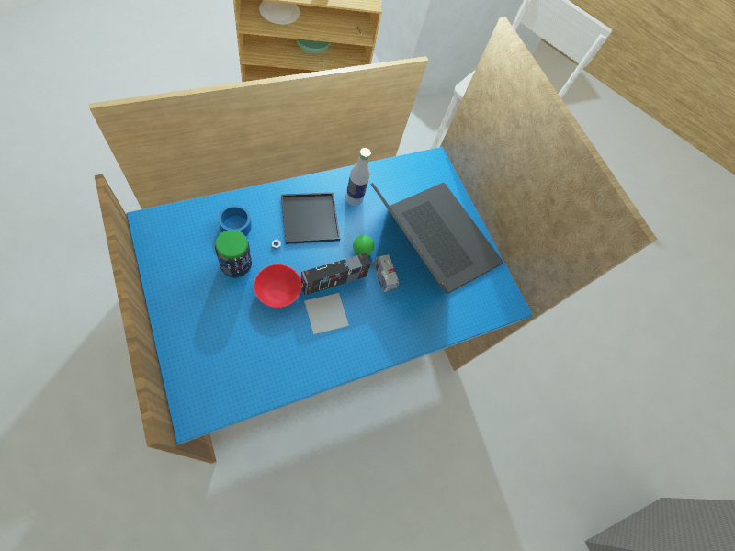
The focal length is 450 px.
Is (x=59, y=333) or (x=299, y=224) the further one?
(x=59, y=333)

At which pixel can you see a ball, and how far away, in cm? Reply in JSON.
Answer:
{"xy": [363, 245], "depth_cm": 134.5}

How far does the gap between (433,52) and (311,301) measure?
72.37 inches

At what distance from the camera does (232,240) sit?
120.3 cm

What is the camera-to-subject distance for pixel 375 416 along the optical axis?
1937mm

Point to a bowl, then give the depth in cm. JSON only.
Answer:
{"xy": [277, 286], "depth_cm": 130.9}

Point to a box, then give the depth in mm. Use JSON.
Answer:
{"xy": [386, 273], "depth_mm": 1331}

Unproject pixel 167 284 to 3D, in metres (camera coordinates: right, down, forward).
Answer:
(-0.561, 0.025, 1.260)

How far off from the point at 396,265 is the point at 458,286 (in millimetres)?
205

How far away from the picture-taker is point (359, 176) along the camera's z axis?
134.1 cm

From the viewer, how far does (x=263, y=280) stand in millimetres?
1294

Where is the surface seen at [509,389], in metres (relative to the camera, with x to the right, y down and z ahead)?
(0.660, 0.532, 2.088)

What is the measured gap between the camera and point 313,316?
1.289 metres

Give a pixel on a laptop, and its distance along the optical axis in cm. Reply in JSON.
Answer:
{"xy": [444, 236], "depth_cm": 146.7}

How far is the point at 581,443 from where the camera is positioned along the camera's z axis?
6.693 ft

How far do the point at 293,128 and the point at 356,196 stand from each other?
17.77 inches

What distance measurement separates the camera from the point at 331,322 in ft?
4.231

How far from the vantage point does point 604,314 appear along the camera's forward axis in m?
2.347

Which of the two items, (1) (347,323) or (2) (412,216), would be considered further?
(2) (412,216)

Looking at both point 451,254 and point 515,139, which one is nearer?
point 515,139

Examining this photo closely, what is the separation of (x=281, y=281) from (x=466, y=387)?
3.732 ft
